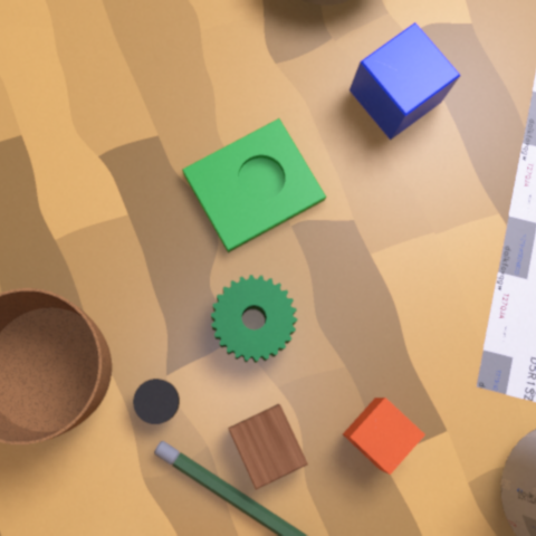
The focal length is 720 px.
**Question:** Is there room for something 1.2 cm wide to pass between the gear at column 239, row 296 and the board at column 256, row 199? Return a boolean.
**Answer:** True

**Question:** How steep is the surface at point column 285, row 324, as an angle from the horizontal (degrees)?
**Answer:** 0°.

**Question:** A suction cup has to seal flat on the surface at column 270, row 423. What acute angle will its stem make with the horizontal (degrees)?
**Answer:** 90°.

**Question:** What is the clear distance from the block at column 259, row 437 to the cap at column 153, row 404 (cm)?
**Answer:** 2.9 cm.

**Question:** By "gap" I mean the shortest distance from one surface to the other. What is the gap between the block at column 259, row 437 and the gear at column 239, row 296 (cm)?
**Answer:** 2.4 cm.

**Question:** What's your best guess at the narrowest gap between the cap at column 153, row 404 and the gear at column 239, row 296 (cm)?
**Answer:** 3.3 cm.

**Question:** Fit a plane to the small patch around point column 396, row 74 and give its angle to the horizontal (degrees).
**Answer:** 0°.

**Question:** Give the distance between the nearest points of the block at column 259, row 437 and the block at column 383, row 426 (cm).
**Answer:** 2.5 cm.

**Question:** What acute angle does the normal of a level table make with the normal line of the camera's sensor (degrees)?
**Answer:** 11°.

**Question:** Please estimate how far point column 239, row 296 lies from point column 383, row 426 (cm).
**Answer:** 10.0 cm.

